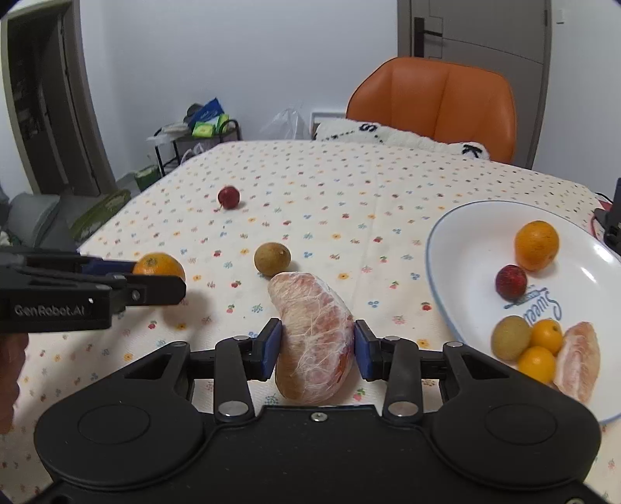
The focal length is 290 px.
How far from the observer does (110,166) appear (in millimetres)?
2096

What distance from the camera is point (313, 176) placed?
0.360 m

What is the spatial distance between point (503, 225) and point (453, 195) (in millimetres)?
102

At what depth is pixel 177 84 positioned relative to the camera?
1627 mm

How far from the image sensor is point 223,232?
271 millimetres

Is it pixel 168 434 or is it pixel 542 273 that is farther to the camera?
pixel 542 273

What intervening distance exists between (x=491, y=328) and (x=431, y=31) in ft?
5.286

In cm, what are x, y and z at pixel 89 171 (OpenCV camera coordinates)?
(-217.9, -80.4, 202.6)

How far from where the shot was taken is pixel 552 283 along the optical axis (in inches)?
7.29

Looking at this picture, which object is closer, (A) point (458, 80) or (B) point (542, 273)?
(B) point (542, 273)

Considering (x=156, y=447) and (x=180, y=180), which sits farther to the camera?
(x=180, y=180)

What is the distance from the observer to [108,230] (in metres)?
0.295

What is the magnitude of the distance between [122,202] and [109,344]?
239.0 centimetres

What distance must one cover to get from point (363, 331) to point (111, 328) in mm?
194

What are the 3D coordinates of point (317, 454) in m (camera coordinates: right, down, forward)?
(0.000, 0.037, 0.044)

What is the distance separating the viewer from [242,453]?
0.043m

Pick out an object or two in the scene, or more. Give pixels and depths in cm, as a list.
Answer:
- brown round fruit (272, 259): 20.9 cm
- white plate (465, 240): 20.8 cm
- peeled pomelo segment (312, 333): 13.0 cm
- small red fruit (228, 196): 29.7 cm

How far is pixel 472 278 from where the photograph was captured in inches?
7.77
